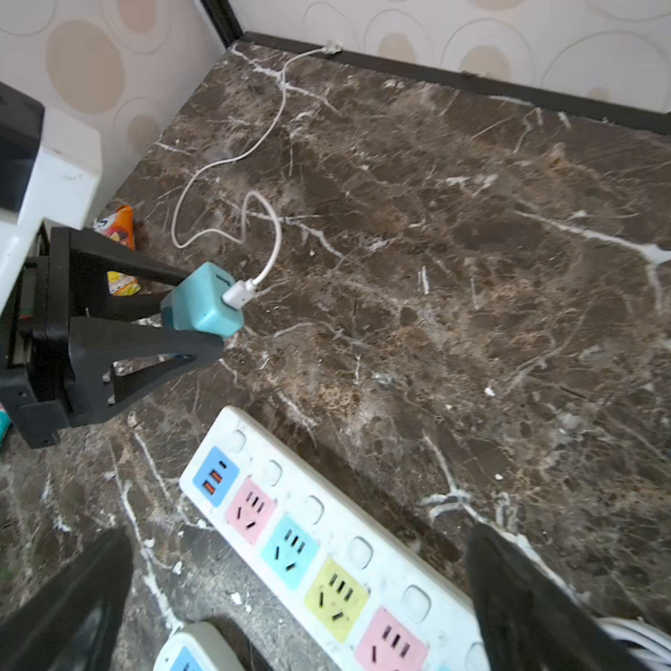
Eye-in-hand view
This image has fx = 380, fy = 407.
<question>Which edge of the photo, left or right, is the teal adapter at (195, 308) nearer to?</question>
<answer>Left.</answer>
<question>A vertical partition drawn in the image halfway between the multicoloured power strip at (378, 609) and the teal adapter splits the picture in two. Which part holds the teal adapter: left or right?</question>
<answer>Left.</answer>
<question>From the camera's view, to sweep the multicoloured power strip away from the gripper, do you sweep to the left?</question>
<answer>No.</answer>
